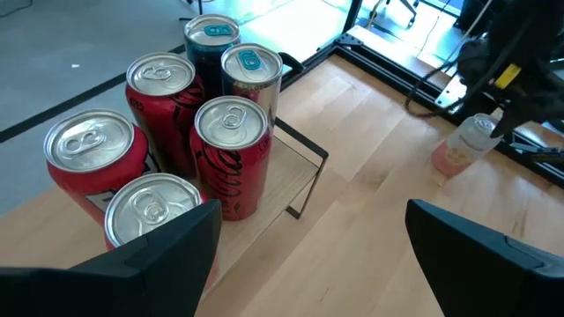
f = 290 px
Operator: Quick check: fingertips to the red canned beverage @ (230,136), along the approach axis, how far?
A: 10.8 cm
B: 7.2 cm
Robot: A
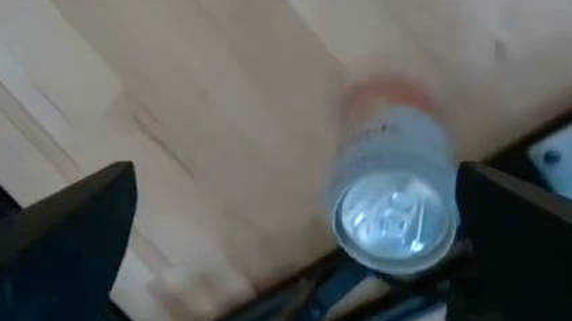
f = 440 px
Operator: Quick check: fingertips to the can, along the approach axis, how far?
A: 11.7 cm
B: 7.3 cm
Robot: B
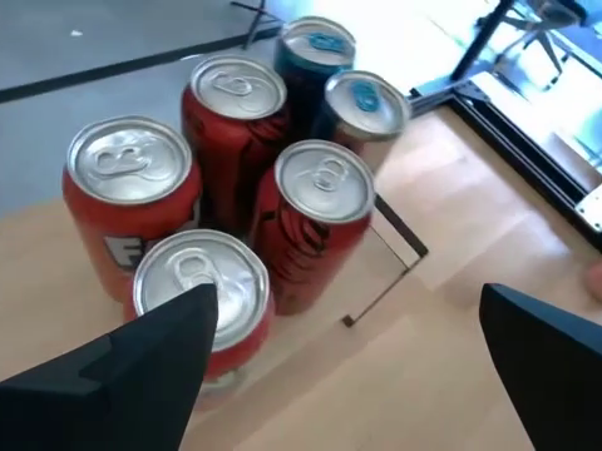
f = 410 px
Operator: Quick check: fingertips to the red canned beverage @ (132,173), along the approach axis, how far?
A: 80.6 cm
B: 38.3 cm
C: 18.2 cm
D: 8.7 cm
Robot: D
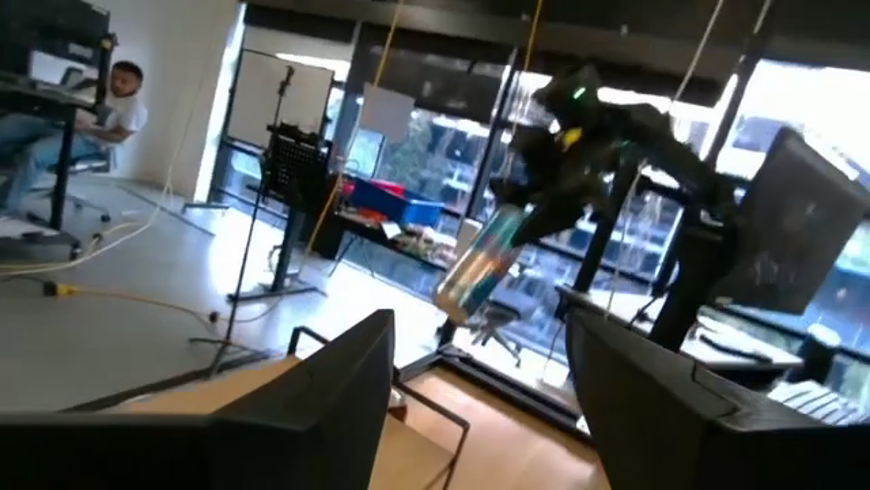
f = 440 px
Operator: Quick check: fingertips to the can, along the approach axis, how far?
A: 34.3 cm
B: 23.2 cm
C: 15.7 cm
Robot: A
